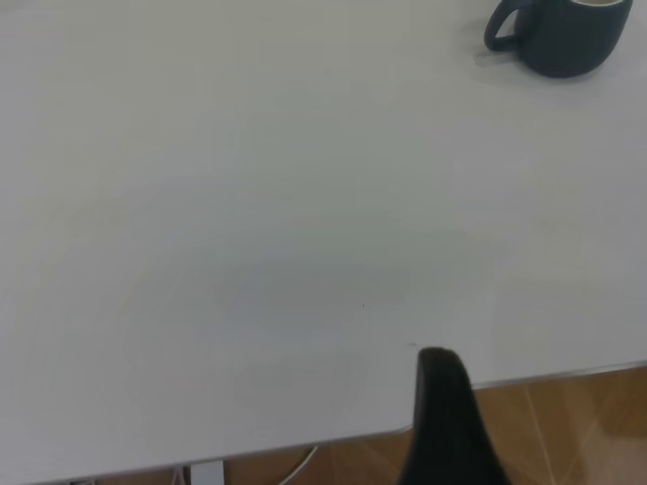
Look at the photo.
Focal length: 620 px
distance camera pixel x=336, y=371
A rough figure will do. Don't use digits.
Four hundred fifty-nine millimetres
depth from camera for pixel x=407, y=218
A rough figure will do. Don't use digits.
Five hundred thirteen millimetres
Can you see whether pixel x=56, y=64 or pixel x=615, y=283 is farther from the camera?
Pixel x=56, y=64
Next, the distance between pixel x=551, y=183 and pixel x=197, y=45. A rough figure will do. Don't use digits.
Three hundred fifty millimetres
